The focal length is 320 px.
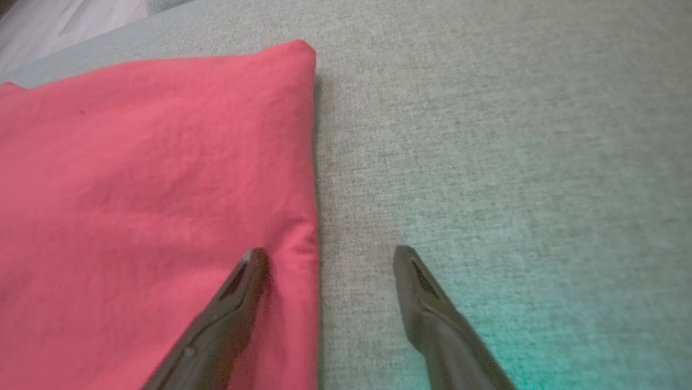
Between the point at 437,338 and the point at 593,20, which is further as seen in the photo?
the point at 593,20

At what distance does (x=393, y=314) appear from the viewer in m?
0.090

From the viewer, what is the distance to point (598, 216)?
0.315ft

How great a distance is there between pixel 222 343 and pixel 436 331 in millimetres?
50

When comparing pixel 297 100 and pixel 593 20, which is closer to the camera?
pixel 297 100

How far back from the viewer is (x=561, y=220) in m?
0.097

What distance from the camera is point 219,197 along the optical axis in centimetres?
10.6

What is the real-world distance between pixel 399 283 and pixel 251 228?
0.050 meters

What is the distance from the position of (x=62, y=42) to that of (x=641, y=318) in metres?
1.864

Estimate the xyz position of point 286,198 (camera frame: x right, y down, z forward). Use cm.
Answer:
(-2.0, 0.1, 10.5)

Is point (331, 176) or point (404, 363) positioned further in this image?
point (331, 176)

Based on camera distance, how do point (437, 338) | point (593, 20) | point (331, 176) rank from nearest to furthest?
point (437, 338), point (331, 176), point (593, 20)

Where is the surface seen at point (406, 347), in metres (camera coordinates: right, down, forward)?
(0.017, 0.042, 0.085)

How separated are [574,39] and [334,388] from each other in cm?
15.9

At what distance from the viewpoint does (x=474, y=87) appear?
0.131m

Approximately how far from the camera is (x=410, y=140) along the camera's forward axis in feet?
0.399

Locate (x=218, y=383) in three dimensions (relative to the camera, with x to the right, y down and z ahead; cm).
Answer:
(-2.8, 4.1, 6.4)

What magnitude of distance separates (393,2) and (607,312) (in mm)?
166

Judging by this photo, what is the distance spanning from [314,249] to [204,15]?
0.207 m

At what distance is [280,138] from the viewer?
0.111 m

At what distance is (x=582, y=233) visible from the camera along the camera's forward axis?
0.094m

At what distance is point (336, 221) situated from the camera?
0.356 ft

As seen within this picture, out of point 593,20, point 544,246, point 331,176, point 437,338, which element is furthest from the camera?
point 593,20
